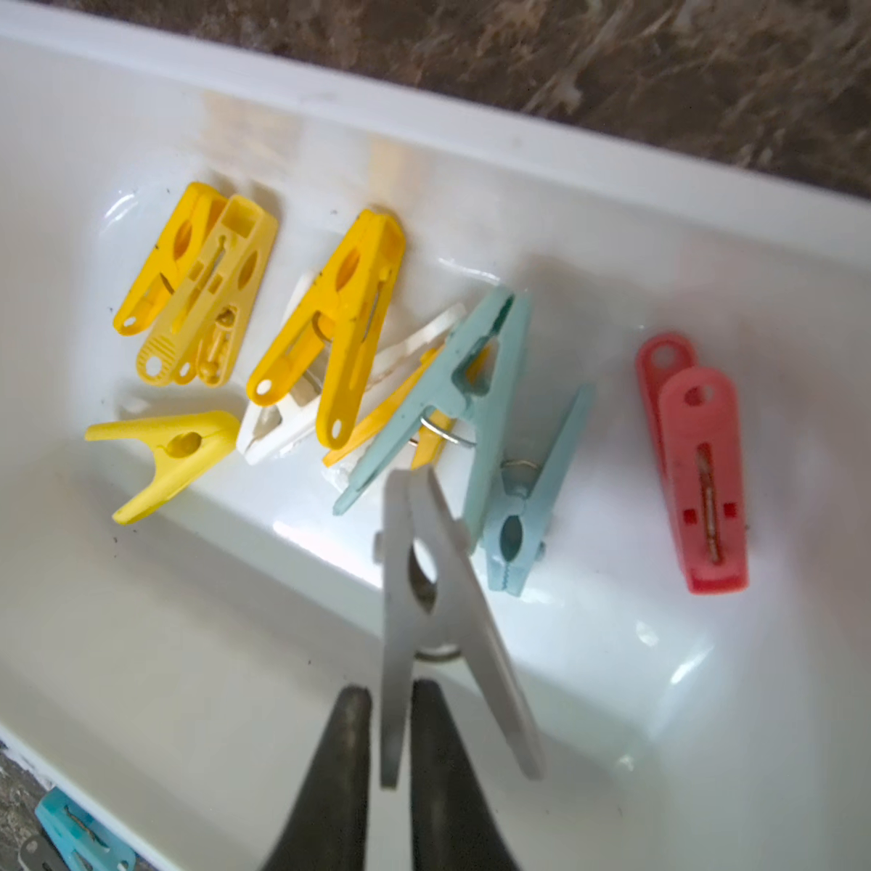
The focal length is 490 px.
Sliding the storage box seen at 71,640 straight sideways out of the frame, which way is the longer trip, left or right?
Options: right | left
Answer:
right
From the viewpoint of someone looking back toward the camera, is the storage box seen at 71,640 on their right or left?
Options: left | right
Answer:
right
